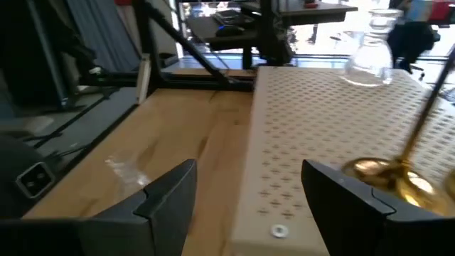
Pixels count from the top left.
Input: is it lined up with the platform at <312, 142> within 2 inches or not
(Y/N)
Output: N.
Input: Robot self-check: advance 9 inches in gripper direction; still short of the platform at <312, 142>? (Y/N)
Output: N.
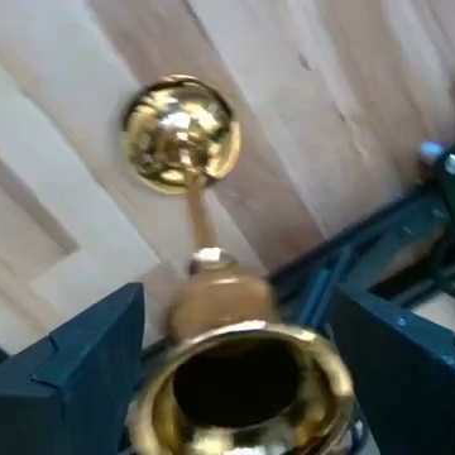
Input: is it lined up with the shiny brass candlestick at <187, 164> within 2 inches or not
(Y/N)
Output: Y.
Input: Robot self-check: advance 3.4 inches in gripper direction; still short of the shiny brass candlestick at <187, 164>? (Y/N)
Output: Y.
